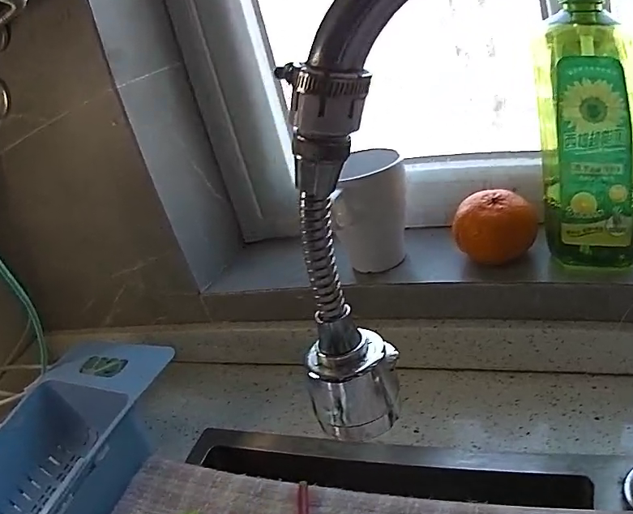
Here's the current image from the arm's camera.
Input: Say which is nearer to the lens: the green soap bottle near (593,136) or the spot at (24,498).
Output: the green soap bottle near (593,136)
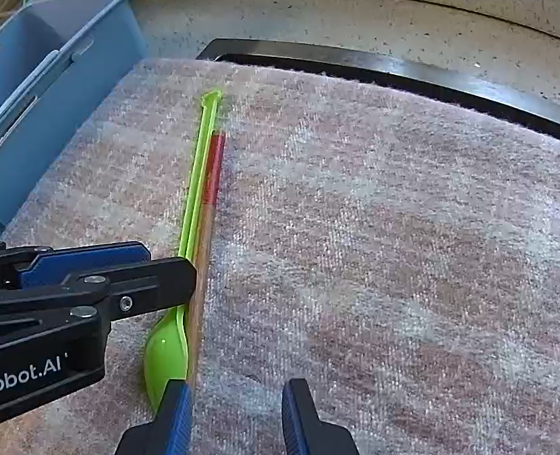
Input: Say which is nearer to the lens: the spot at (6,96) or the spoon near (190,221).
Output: the spoon near (190,221)
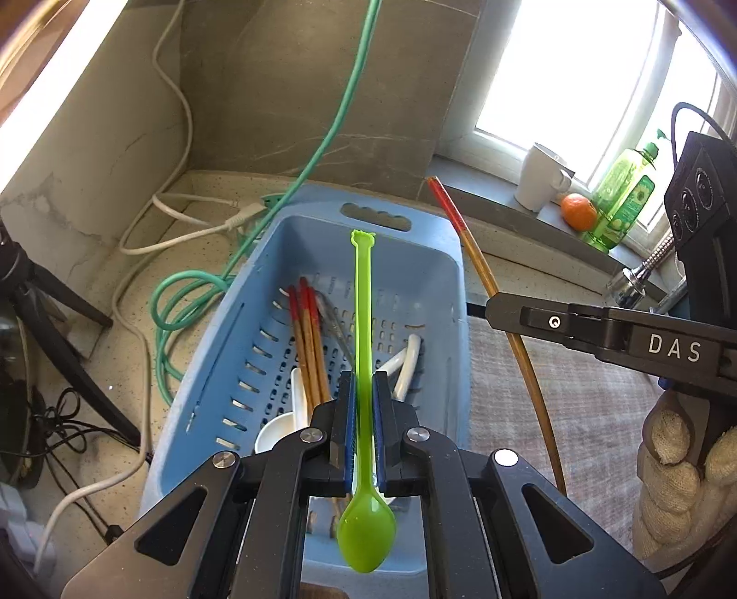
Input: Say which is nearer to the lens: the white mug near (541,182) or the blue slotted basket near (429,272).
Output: the blue slotted basket
